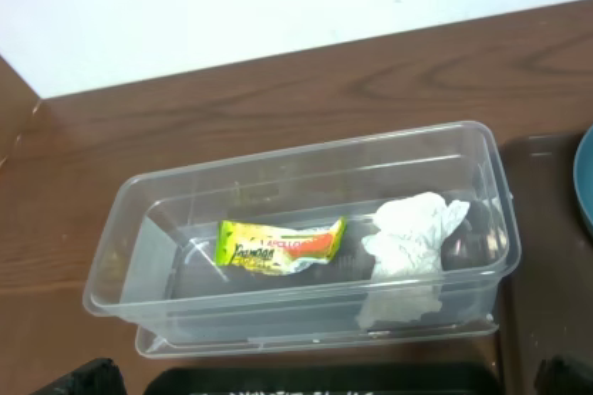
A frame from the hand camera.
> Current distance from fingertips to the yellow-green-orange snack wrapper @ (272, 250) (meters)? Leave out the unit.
0.333
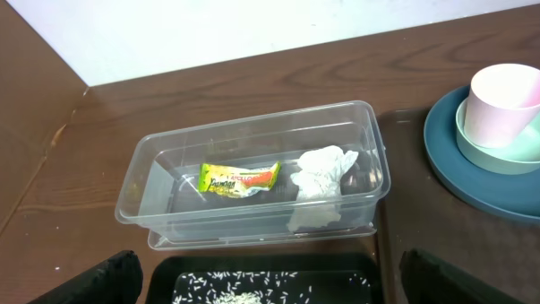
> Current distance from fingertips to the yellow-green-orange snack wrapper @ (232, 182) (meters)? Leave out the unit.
0.334
